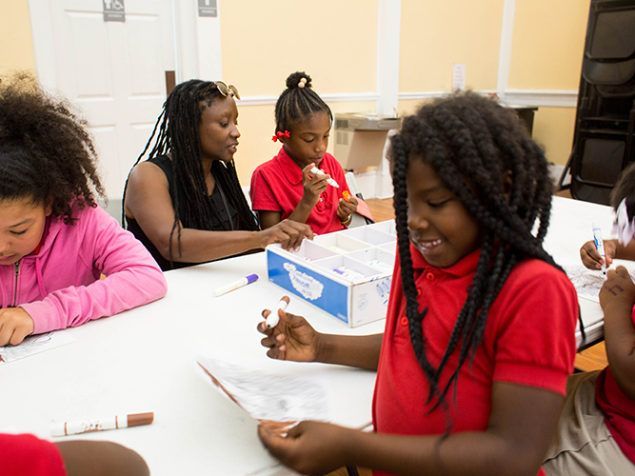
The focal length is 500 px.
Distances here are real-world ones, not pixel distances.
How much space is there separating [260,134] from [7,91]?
3.16m

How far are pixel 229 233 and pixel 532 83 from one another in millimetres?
5105

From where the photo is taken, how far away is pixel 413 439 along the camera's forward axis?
2.21 feet

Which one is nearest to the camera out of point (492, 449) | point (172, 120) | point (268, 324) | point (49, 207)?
point (492, 449)

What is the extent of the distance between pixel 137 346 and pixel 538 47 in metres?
5.65

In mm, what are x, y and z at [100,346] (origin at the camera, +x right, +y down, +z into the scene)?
(-442, 220, 1010)

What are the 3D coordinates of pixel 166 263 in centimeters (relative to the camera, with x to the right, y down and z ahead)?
(-53, 9, 174)

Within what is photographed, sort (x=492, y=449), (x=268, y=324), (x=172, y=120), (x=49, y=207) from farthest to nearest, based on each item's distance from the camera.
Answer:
(x=172, y=120)
(x=49, y=207)
(x=268, y=324)
(x=492, y=449)

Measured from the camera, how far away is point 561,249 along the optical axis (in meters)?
1.60

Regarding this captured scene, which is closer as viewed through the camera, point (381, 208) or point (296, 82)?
point (296, 82)

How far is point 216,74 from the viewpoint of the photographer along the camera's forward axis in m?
3.83

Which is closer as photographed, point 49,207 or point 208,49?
point 49,207

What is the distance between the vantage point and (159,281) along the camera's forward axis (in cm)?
123

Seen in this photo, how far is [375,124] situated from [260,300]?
3468 mm

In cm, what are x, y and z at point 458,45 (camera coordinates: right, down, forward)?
(150, -206, 541)

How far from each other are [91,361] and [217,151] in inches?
38.3

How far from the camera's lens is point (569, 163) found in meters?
4.75

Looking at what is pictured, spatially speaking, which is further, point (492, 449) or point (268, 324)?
point (268, 324)

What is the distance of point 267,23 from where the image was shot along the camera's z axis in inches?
161

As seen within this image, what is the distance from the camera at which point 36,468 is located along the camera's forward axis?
48 cm

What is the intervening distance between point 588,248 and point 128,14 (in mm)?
3291

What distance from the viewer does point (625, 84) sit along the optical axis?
4203 mm

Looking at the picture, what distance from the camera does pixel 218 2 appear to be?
12.2ft
